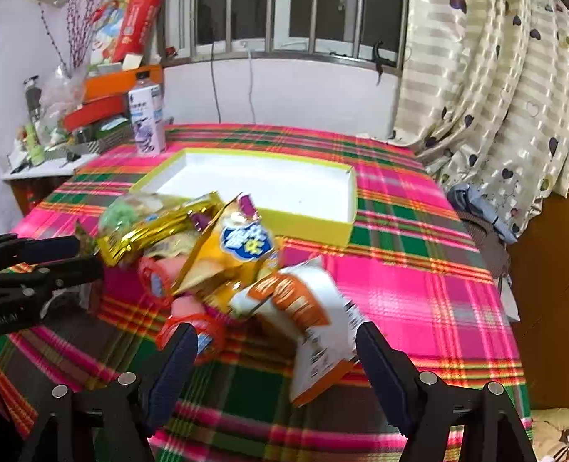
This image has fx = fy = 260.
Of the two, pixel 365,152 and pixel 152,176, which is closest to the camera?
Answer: pixel 152,176
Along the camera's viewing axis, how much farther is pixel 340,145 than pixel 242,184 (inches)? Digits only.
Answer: 8
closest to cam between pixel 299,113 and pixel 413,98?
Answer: pixel 413,98
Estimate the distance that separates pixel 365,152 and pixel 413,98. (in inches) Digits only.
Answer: 10
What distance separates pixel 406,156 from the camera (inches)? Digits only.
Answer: 22
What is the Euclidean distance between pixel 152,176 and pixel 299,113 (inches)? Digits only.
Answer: 24
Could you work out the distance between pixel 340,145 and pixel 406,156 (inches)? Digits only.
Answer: 7
